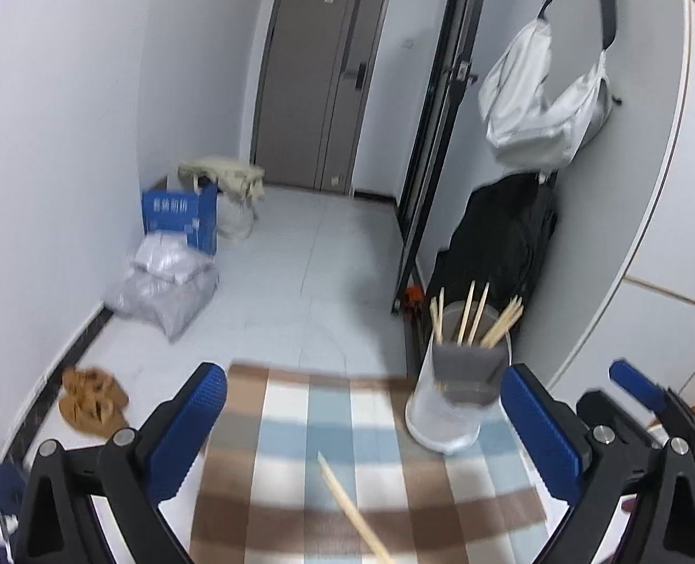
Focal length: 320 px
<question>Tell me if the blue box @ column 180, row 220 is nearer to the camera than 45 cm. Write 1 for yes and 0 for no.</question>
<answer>0</answer>
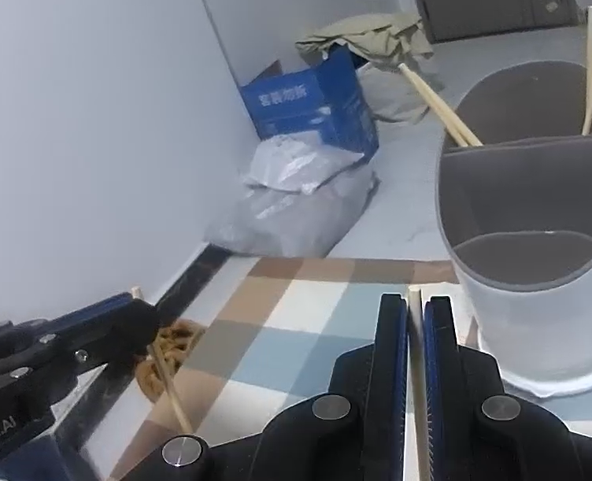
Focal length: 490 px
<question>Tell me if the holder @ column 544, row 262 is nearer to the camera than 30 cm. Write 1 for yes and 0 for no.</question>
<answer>1</answer>
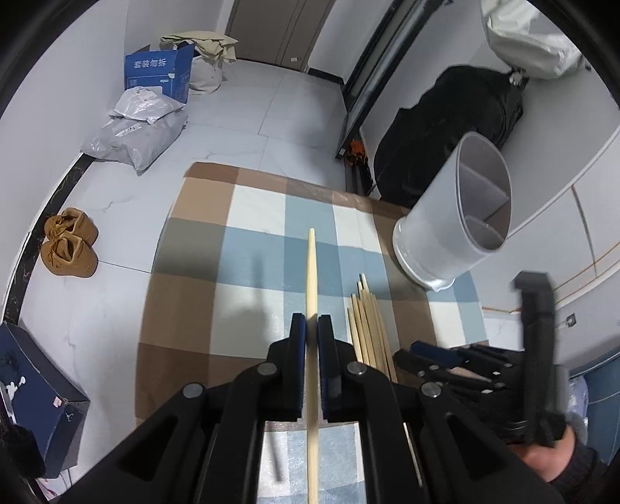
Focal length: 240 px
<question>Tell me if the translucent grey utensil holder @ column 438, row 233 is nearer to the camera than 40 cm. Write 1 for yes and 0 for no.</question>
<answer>1</answer>
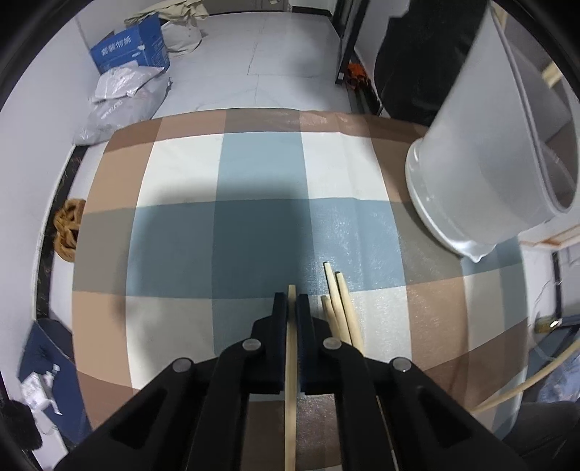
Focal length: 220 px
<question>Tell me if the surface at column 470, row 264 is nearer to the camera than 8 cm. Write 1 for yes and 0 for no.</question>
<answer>0</answer>
